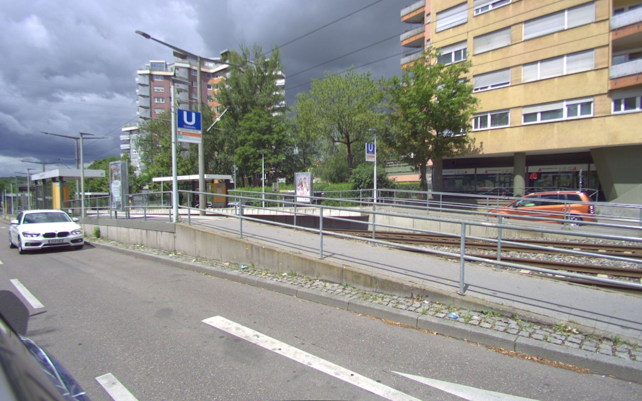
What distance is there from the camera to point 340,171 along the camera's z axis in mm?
47196

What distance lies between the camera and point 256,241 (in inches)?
281

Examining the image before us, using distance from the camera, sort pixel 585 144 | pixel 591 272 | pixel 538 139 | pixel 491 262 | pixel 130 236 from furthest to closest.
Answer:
pixel 538 139 → pixel 585 144 → pixel 130 236 → pixel 491 262 → pixel 591 272

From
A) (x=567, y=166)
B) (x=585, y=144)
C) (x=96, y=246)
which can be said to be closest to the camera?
(x=96, y=246)

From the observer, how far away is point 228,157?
1980 inches

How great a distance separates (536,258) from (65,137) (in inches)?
1846

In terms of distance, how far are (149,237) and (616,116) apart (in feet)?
81.8

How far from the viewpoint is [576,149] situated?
73.3ft

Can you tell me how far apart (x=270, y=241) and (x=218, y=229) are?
2.06 meters

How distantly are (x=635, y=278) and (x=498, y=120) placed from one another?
20.5 meters

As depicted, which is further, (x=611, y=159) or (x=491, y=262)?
(x=611, y=159)

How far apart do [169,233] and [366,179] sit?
838 inches

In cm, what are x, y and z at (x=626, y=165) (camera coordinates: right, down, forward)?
(1859, -196, 1999)

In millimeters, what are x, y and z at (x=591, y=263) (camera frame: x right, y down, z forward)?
(6068, 1378, 7355)

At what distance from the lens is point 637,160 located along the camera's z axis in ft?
64.5

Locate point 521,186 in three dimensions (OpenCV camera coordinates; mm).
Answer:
(14505, -863, 23598)

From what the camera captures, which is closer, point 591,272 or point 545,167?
point 591,272

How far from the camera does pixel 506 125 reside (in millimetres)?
23447

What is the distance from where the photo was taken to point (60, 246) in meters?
11.6

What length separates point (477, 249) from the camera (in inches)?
390

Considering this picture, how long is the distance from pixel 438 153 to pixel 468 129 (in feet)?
8.60

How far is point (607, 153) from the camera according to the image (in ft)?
67.5

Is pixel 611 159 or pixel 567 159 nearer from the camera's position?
pixel 611 159
